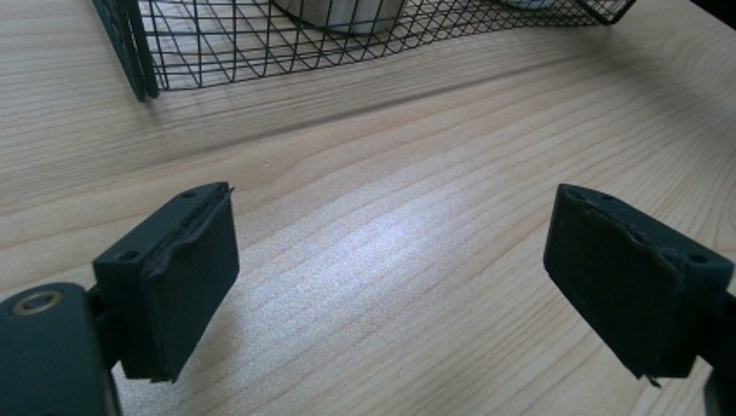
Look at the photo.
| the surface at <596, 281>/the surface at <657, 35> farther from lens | the surface at <657, 35> |
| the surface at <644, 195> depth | 20 centimeters |
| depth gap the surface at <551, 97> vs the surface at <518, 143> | 3 centimeters |
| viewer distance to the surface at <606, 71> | 27 centimeters |
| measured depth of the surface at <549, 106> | 23 centimeters |
